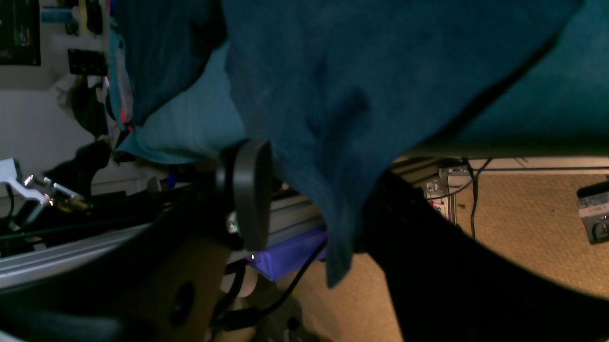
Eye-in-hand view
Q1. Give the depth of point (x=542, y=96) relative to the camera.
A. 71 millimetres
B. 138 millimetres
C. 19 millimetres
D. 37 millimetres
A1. A

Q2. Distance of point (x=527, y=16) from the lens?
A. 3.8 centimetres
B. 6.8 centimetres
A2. B

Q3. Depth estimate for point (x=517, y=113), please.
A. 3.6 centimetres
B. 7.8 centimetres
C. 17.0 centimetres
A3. B

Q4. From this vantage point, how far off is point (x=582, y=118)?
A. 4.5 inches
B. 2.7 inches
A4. B

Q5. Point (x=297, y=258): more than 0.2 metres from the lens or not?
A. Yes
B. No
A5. A

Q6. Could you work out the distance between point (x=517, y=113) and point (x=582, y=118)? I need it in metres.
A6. 0.014 metres

